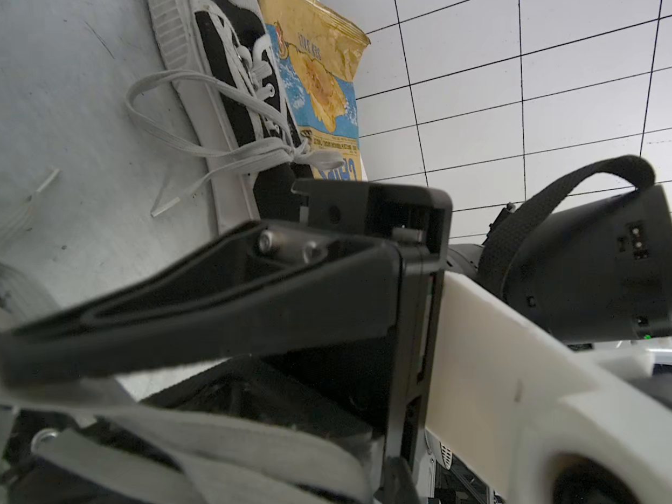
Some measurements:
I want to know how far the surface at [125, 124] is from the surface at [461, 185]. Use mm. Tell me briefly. About 543 mm apart.
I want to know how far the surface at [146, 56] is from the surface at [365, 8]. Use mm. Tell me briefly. About 410 mm apart.
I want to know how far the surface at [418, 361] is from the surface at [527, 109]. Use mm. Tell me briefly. About 568 mm apart.
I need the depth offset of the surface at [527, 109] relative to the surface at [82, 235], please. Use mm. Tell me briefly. Just about 364 mm.
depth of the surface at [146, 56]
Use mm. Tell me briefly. That's 226 mm.
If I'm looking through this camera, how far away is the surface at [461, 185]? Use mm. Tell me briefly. I'd say 633 mm.
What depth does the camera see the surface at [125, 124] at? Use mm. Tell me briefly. Looks like 208 mm.
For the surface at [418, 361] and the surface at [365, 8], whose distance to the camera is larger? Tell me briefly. The surface at [365, 8] is the farther one.
